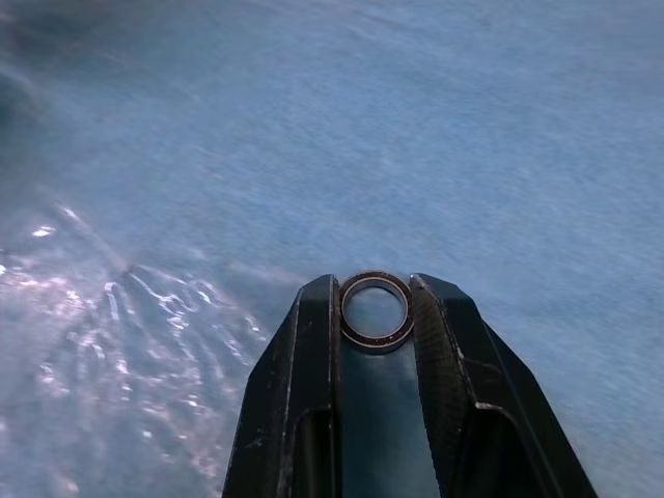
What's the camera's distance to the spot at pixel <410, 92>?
I'd estimate 14.8 cm.
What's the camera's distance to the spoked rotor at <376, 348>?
I'd estimate 10.0 cm.
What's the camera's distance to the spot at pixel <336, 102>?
I'd estimate 14.6 cm.
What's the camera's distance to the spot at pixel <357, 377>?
I'd estimate 9.9 cm.
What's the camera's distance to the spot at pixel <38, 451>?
I'd estimate 9.1 cm.
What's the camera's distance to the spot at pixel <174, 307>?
I'd estimate 10.7 cm.
